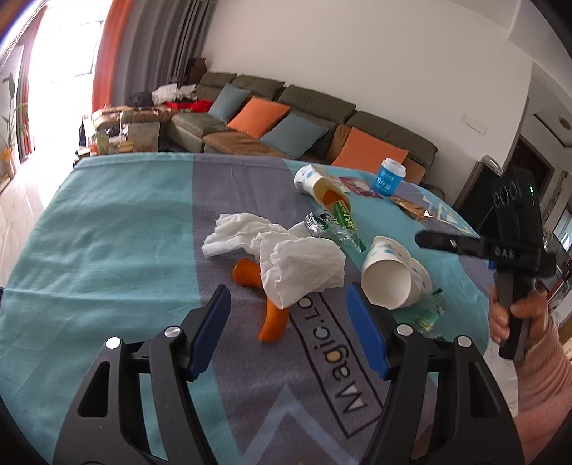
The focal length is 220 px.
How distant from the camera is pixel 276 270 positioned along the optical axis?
0.149 meters

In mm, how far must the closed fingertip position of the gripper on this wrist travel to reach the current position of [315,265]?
36

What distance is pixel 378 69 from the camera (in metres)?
1.316

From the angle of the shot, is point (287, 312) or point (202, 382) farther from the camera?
point (287, 312)

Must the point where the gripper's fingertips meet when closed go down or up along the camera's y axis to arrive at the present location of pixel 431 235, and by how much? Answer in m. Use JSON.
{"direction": "up", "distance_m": 0.029}

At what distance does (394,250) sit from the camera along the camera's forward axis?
19.9 cm

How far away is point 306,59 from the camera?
5.358ft

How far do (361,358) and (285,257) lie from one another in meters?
0.101

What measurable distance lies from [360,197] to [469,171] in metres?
1.498

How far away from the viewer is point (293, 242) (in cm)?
16.1

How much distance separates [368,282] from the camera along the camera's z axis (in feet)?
0.636

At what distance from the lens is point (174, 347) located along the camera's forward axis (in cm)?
6.6

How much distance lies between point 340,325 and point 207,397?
0.116 meters

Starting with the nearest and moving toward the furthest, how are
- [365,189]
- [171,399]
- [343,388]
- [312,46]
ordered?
[171,399] < [343,388] < [365,189] < [312,46]

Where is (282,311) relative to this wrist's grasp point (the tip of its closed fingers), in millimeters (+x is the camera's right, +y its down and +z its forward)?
(-4, 21, 14)

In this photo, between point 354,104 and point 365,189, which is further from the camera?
point 354,104

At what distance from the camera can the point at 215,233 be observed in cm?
18.7

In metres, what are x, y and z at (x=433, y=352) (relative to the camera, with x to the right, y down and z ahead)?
(0.058, 0.049, 0.063)

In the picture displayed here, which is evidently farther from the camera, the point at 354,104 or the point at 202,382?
the point at 354,104

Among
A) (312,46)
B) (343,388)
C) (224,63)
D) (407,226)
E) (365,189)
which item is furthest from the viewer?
(224,63)

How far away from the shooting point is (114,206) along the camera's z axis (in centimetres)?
17.8

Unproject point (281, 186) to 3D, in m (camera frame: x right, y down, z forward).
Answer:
(-0.010, -0.063, 0.313)

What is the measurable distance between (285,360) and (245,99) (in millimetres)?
2160

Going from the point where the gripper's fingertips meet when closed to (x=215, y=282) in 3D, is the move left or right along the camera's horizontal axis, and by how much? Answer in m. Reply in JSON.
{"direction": "left", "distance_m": 0.057}

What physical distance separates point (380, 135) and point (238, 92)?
137.4 centimetres

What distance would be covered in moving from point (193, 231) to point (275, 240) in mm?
85

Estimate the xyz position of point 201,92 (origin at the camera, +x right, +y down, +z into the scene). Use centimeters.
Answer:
(-107.7, -169.2, 216.4)
